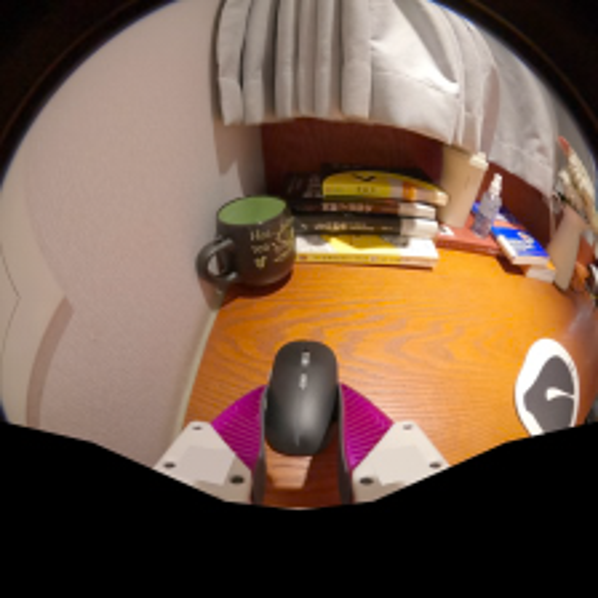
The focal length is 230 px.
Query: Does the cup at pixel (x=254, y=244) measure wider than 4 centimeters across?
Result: Yes
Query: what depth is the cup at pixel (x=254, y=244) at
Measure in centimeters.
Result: 22.8
